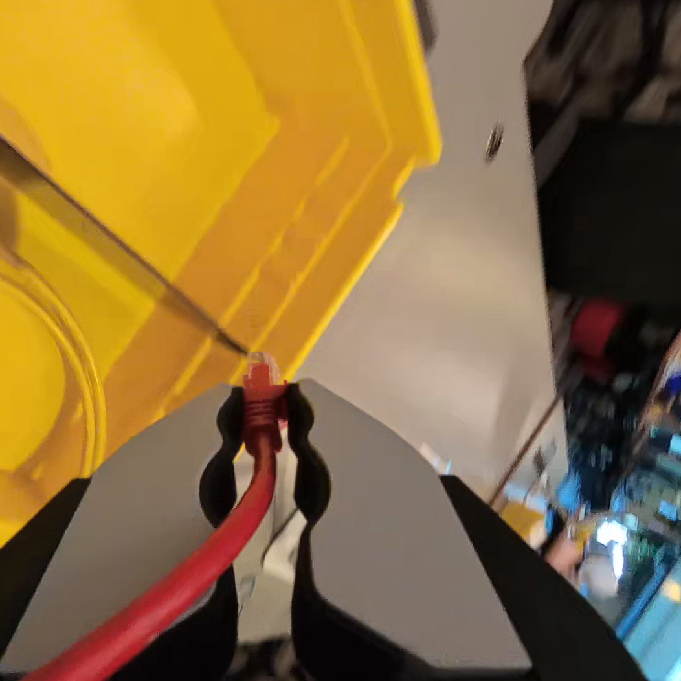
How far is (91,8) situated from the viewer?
22.9cm

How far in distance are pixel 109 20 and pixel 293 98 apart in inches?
3.90

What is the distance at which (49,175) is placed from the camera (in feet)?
0.769

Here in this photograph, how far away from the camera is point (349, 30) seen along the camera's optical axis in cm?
24.8

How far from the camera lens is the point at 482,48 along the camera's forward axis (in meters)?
0.496

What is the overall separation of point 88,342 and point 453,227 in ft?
1.565

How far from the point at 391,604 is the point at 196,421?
0.187 ft

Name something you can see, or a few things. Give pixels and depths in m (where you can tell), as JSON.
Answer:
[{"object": "red ethernet cord", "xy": [263, 379]}, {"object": "yellow bin", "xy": [118, 66], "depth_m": 0.245}, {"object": "yellow cord", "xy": [81, 368]}]

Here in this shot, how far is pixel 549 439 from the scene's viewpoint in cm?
180.5

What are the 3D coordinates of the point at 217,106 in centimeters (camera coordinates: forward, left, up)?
(29.4, 7.0, 12.1)

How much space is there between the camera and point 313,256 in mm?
287

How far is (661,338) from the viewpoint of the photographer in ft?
13.610

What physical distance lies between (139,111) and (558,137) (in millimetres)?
837

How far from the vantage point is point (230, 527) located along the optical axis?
0.079 m

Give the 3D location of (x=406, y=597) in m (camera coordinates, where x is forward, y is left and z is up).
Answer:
(0.070, -0.009, -0.036)
